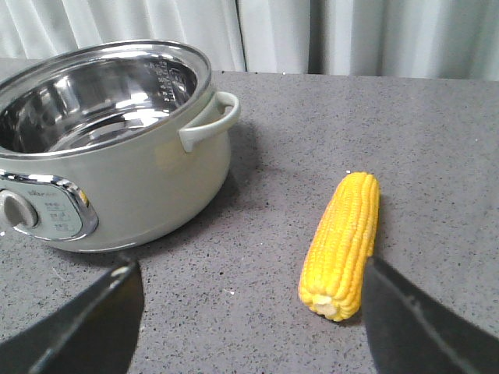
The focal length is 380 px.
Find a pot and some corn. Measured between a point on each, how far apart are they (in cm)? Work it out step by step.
Pot: at (115, 147), depth ~ 30.5 cm
Corn: at (330, 287), depth ~ 28.5 cm
Offset in the image plane ~ 19.8 cm
Depth offset = 30.5 - 28.5 = 2.0 cm
Straight-line distance = sqrt(offset in the image plane**2 + depth offset**2) = sqrt(19.8**2 + 2.0**2) = 19.9 cm
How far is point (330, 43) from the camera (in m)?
0.642
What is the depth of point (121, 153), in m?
0.309
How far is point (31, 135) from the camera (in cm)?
42.9
